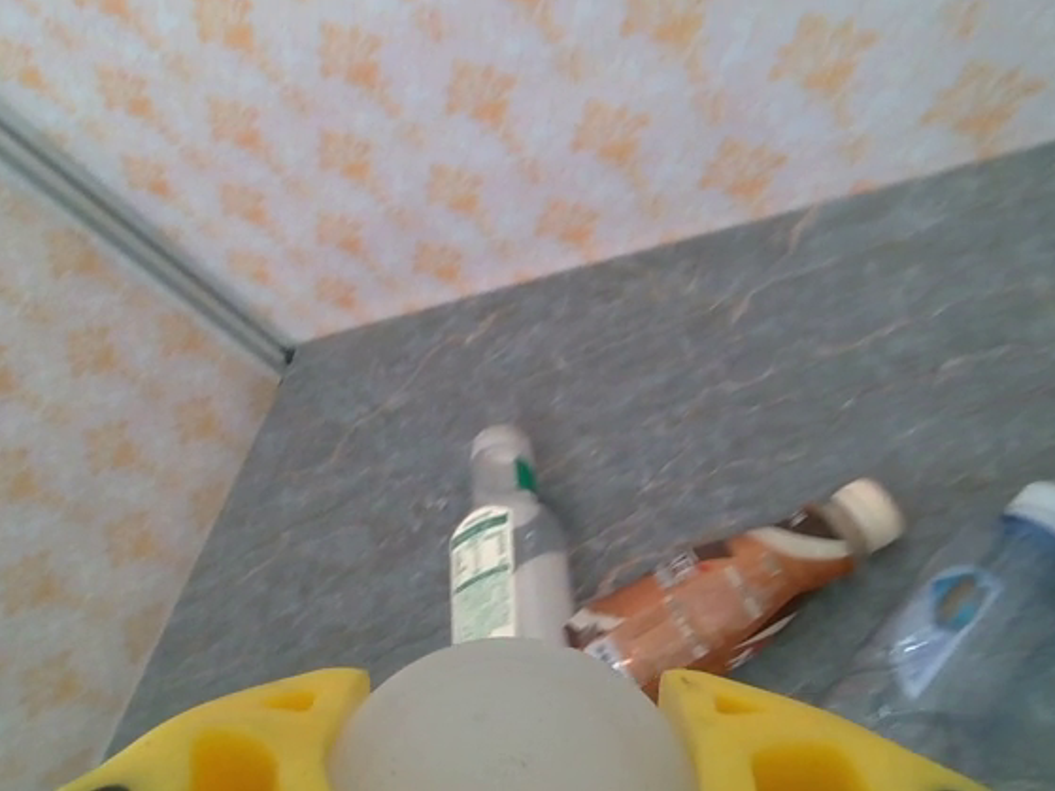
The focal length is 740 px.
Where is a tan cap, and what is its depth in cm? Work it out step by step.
Location: (867, 501)
Endpoints: (851, 483), (891, 541)
Apparent size = sqrt((891 - 851)^2 + (541 - 483)^2) = 70 px
Physical size: about 3.1 cm
Depth = focal length * physical size / apparent size = 740 * 3.1 / 70 = 32.8 cm
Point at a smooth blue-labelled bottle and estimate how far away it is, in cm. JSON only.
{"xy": [1004, 597], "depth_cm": 31.2}
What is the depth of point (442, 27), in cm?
47.5
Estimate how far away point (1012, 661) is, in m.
0.300
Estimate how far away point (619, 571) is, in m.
0.429
